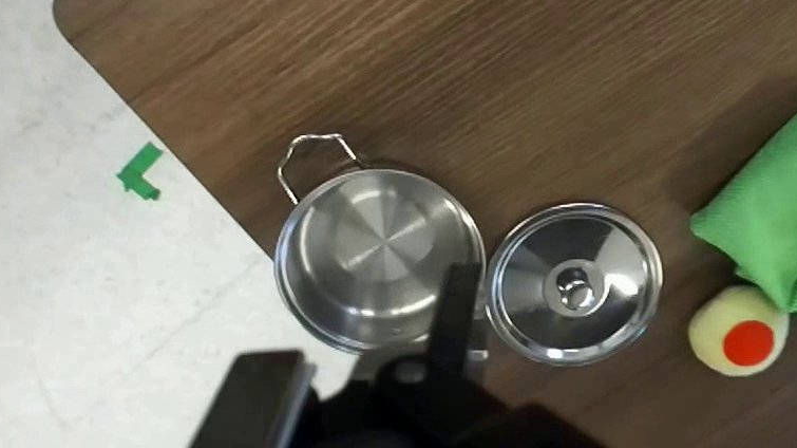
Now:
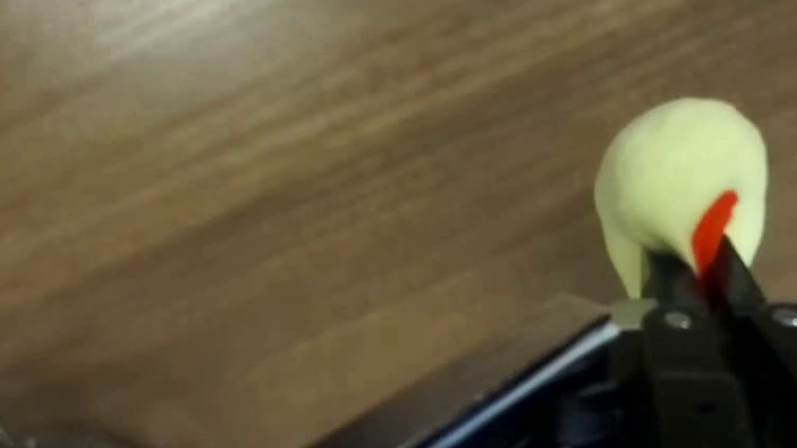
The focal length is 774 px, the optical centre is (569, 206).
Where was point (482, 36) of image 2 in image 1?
out of view
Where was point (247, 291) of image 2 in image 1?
[465, 65]
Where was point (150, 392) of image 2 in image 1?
[418, 135]
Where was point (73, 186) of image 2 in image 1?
[357, 15]
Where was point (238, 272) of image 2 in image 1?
[458, 54]
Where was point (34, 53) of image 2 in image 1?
out of view
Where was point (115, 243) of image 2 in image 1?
[386, 46]
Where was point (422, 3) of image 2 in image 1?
out of view
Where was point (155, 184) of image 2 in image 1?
[403, 6]
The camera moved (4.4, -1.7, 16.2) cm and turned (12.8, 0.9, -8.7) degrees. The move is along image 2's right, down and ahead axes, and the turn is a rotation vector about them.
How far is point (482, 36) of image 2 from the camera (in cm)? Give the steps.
Match in image 1: out of view, so can't triangulate
Estimated depth ~ 23.4 cm
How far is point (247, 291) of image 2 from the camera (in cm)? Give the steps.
Match in image 1: (465, 65)
Lens distortion: small
Without the rotation = (465, 65) rotated by (-12.8, -0.9, 8.7) degrees = (464, 224)
Shift in x = 464 - 247 = 217 px
Pixels from centre = 464 - 569 = -105 px
Depth = (focal length * move right - pixels from centre * move ahead) / shift = (774 * 4.4 - (-105) * 16.2) / 217 = (3405.6 - (-1701)) / 217 = 5106.6 / 217 = 23.5 cm
